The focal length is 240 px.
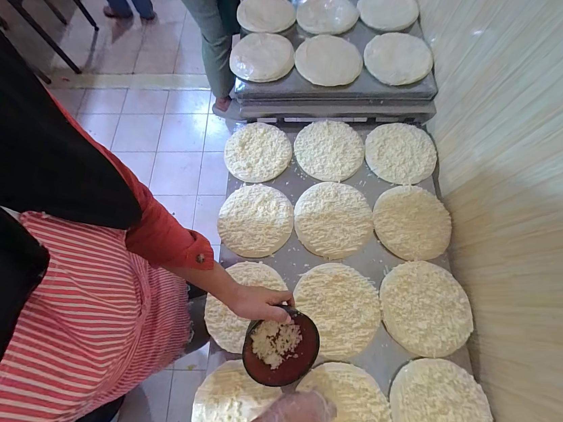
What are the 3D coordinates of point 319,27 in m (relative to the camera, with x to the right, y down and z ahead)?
(0.130, -0.625, 0.833)

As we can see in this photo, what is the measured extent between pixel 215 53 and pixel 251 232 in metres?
1.141

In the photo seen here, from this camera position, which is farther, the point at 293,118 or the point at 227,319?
the point at 293,118

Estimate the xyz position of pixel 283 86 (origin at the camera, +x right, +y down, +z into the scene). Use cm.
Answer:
(0.6, -38.5, 75.5)

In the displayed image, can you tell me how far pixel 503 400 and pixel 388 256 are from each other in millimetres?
354

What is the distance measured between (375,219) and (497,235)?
249mm

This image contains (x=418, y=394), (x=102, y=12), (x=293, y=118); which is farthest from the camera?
(x=102, y=12)

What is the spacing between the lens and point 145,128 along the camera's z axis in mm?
1756

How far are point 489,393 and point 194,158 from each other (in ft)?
5.421

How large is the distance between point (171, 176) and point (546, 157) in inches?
64.63

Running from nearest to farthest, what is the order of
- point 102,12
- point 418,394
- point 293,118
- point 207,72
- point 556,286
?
point 556,286
point 418,394
point 293,118
point 207,72
point 102,12

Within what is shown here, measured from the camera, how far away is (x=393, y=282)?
0.599m

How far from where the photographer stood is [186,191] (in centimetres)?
150.2

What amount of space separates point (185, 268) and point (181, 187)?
123.2 cm

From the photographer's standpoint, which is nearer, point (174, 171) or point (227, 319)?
point (227, 319)

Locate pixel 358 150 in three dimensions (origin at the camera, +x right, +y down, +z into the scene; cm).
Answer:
(22.8, -18.0, 72.7)

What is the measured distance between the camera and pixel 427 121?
30.91 inches

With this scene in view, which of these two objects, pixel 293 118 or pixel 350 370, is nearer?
pixel 350 370

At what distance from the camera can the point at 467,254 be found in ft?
1.999

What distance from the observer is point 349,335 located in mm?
553

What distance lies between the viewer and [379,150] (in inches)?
28.74

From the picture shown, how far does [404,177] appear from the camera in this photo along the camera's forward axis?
0.703 metres

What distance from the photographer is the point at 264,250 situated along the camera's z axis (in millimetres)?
626
